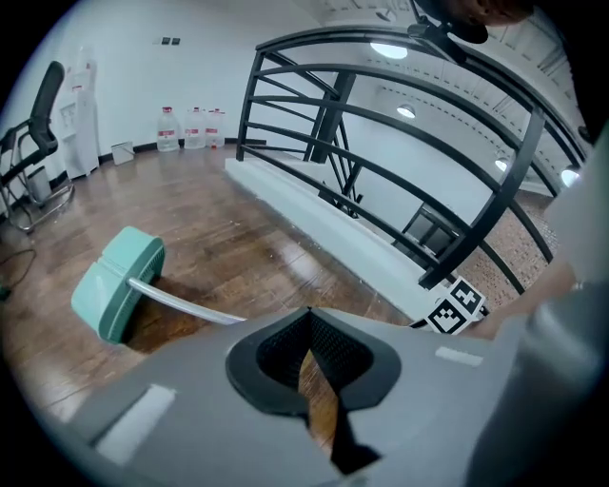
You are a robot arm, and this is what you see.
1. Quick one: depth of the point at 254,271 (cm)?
45.9 centimeters
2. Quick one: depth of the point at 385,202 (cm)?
372.9 centimeters
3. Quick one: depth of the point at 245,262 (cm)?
47.0 centimeters
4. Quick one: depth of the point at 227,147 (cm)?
152.6 centimeters
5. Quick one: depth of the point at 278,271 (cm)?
49.0 centimeters
